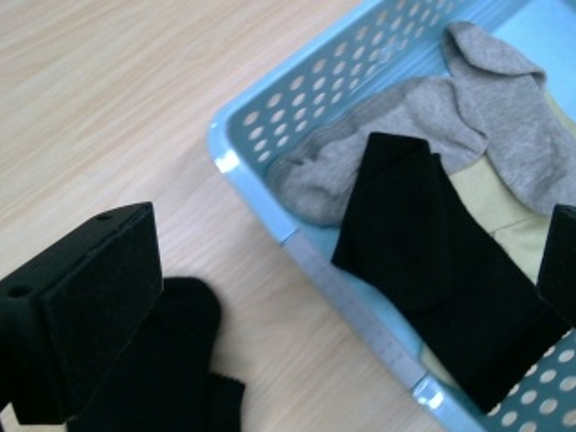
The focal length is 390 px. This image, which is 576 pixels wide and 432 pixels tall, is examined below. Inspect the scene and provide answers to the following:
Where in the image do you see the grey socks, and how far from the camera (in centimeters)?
(481,135), 24.6 centimeters

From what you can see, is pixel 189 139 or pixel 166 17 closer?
pixel 189 139

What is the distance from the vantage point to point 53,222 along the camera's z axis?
26.4cm

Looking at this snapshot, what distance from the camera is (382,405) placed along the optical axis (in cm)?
22.9

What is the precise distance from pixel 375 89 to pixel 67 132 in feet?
0.695

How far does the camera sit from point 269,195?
0.173 meters

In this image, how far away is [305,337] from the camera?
9.44 inches

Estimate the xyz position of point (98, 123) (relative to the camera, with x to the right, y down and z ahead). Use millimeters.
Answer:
(-129, -63, 278)

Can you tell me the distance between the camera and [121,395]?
235mm

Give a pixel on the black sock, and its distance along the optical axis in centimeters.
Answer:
[431,270], 21.6 centimeters

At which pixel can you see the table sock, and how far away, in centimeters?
(164, 359), 23.6 centimeters

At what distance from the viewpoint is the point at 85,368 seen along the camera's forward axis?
0.220ft

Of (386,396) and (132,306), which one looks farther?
(386,396)

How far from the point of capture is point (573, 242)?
7.7 centimetres

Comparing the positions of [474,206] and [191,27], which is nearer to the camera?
[474,206]

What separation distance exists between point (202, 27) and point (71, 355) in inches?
10.95

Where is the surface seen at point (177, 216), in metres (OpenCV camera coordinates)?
(-0.071, 0.001, 0.261)

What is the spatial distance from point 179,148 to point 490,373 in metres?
0.237

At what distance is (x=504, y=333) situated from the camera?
0.210 m

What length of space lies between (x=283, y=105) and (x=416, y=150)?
3.04 inches
